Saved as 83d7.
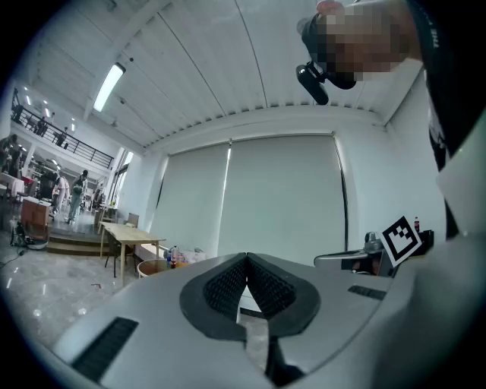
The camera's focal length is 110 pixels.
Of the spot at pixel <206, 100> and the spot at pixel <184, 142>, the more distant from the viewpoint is the spot at pixel <184, 142>.
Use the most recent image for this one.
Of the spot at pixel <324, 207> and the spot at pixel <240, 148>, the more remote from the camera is the spot at pixel <240, 148>.
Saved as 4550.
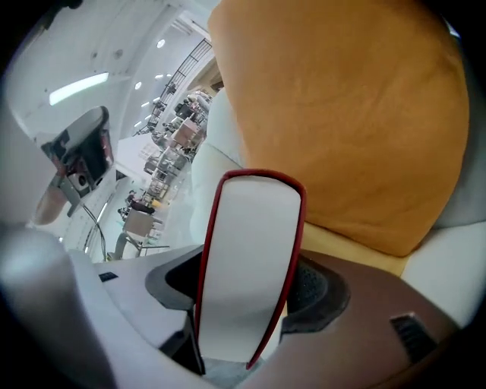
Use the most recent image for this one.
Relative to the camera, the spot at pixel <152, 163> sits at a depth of 404cm.
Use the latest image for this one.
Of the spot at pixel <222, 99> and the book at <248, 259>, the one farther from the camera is the spot at pixel <222, 99>.
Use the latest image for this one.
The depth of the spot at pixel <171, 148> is 349cm.
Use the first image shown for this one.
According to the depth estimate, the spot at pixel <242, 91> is 131cm from the camera.
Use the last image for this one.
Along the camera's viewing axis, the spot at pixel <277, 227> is 6cm out.
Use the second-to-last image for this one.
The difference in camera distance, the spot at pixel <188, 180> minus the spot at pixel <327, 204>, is 82cm.
